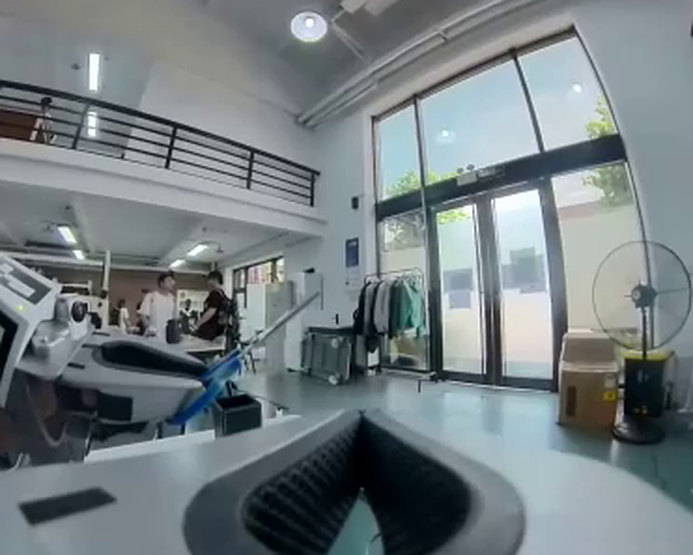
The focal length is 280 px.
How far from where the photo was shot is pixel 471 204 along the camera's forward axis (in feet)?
11.562

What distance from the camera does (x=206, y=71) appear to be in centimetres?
389.8

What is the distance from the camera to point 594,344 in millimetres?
2097

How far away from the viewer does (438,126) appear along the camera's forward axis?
3.927m

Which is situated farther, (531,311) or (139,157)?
(139,157)

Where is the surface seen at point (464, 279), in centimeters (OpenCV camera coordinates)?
(156.2, 3.0, 356.3)

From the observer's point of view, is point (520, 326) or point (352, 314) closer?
point (520, 326)

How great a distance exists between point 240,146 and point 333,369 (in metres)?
3.781

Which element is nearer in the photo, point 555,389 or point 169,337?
point 169,337

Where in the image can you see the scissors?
(212, 380)

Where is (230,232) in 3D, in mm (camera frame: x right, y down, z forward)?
(-2288, -874, 5327)

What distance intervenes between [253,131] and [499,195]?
4.180m

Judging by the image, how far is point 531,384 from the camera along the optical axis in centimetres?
287.4

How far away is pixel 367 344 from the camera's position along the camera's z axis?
4.090m

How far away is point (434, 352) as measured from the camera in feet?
12.344

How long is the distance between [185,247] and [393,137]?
4867mm

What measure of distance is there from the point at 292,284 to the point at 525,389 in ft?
13.454

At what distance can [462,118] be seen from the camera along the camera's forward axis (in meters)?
3.637
